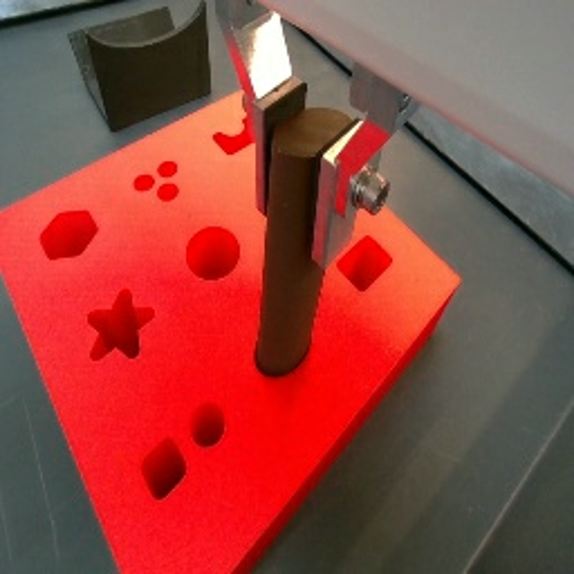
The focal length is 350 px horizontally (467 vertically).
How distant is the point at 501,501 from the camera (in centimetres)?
22.1

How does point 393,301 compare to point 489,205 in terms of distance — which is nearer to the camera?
point 393,301

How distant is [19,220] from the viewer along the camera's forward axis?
0.235m

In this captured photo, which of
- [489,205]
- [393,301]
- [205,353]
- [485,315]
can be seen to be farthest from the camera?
[489,205]

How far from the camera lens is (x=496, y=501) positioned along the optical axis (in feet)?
0.723

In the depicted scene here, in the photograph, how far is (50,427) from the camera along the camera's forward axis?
223 mm

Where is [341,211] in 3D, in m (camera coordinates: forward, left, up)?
(0.123, -0.021, 0.020)

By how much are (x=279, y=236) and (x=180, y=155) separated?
17.1 cm

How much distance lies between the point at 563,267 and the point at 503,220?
60 millimetres

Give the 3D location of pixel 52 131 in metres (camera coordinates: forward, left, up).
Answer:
(0.361, 0.236, 0.123)

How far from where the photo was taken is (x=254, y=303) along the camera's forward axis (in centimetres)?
21.7

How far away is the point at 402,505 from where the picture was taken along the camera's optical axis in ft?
0.708

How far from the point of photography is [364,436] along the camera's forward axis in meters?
0.234

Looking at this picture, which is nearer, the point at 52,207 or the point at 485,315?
the point at 52,207

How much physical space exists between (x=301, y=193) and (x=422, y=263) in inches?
5.84

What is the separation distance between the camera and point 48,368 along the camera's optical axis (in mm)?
187

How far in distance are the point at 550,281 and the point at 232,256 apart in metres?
0.284

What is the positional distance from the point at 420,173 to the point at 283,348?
26.5 cm

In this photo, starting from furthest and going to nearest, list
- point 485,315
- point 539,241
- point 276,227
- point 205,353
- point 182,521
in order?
1. point 539,241
2. point 485,315
3. point 205,353
4. point 182,521
5. point 276,227

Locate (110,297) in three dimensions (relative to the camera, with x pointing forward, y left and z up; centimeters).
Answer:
(21.2, 10.3, -0.3)

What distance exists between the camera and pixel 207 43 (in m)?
0.375

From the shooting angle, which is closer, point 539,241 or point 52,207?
point 52,207

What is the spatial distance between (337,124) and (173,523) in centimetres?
14.7
